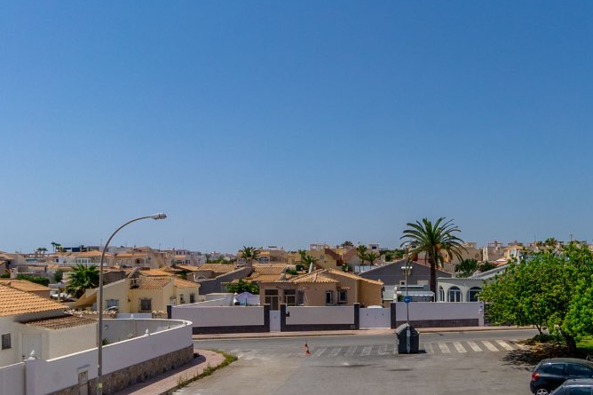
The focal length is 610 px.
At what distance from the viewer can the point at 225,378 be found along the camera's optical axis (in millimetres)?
28135

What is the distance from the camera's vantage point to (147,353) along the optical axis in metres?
28.5

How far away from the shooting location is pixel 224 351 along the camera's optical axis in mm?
38730

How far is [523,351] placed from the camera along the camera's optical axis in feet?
108

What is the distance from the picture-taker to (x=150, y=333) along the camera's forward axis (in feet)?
105

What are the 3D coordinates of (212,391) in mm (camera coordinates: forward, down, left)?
(25038, 7917, 3278)

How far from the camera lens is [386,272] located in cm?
7656

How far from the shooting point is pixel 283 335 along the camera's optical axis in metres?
47.3

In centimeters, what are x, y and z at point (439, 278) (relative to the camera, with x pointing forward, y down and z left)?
(6343, 875, -1538)

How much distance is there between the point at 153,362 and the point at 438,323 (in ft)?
90.6

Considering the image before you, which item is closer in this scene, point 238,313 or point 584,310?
point 584,310

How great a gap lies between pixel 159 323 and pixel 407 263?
125 feet

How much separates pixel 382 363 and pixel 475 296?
87.7 ft

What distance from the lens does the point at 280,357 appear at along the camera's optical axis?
1387 inches

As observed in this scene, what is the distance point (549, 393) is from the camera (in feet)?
63.6

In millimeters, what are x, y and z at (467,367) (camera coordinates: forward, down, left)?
(28748, 8483, -8476)

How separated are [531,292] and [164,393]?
17786mm

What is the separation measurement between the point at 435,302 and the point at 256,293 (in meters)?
23.7

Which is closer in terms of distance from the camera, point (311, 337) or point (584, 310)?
point (584, 310)

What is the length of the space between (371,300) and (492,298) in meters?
24.9
